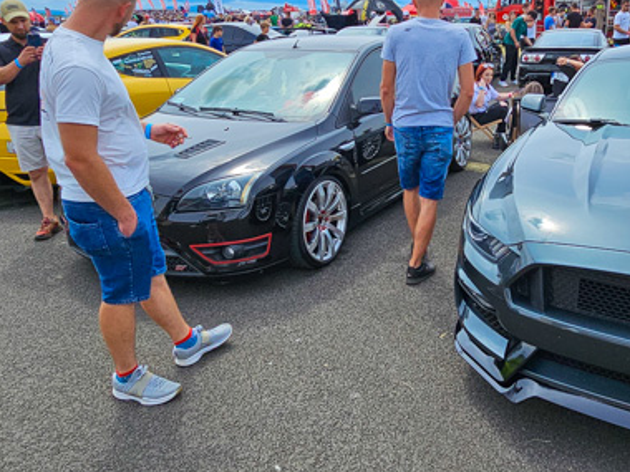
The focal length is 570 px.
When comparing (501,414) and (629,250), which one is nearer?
(629,250)

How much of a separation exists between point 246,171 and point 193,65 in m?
3.44

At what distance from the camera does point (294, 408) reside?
2.59m

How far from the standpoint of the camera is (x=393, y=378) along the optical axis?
2683 mm

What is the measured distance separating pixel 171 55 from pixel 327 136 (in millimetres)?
3138

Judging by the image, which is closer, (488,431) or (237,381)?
(488,431)

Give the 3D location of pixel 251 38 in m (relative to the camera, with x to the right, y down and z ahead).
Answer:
(-1.69, -5.60, 15.99)

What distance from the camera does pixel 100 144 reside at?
2.34 metres

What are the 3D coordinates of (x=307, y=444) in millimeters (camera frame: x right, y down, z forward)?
(-4, 808, 2369)

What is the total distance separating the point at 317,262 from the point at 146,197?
146 centimetres

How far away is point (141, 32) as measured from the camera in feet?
47.2

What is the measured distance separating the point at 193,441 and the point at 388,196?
2.60m

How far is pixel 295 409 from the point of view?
2.58 m

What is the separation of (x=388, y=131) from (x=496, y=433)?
2671mm

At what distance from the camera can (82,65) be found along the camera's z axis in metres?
2.12

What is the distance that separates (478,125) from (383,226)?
8.44ft

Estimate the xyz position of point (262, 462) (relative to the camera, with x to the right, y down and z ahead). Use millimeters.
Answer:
(-170, 844, 2312)

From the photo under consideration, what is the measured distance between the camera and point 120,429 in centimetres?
261

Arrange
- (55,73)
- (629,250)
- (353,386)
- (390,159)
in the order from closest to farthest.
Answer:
1. (629,250)
2. (55,73)
3. (353,386)
4. (390,159)

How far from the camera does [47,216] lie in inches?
192

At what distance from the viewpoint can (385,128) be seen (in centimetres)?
436

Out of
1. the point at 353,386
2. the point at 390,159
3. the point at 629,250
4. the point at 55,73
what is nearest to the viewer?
the point at 629,250

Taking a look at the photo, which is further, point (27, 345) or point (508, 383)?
point (27, 345)
